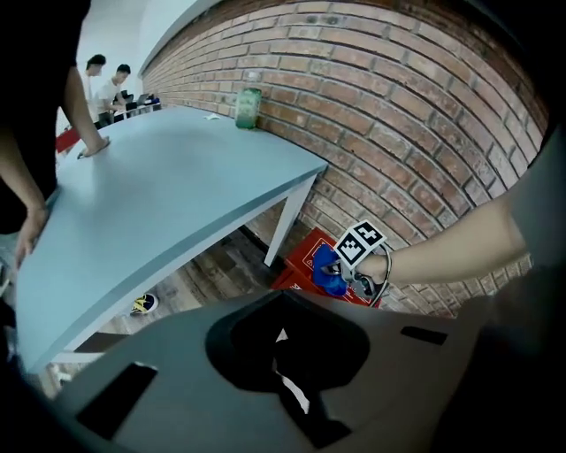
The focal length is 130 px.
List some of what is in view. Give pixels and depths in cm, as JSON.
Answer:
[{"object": "pale blue table", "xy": [176, 195], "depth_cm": 16.3}]

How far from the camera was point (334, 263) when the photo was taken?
32.0 cm

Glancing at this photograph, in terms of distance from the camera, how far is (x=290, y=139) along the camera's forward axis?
0.43m

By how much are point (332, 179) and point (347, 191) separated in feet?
0.21

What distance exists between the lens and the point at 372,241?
23.4 centimetres

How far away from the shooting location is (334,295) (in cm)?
35.5

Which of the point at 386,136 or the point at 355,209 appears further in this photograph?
the point at 355,209

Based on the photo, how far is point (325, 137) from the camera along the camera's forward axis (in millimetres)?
364

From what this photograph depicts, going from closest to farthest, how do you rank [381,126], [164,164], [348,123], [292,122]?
[164,164] < [381,126] < [348,123] < [292,122]

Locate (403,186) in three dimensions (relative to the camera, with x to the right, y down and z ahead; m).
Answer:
(0.339, -0.110, 0.295)

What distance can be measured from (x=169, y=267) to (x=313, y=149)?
0.48 meters

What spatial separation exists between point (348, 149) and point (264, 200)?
12.25 inches

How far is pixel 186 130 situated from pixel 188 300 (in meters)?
0.85

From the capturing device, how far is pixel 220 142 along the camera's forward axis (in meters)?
0.31

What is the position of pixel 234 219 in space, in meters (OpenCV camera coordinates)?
(-0.073, -0.008, 0.193)

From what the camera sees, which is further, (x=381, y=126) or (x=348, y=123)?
(x=348, y=123)

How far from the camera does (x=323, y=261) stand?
0.38 metres

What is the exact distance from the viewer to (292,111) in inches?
14.57
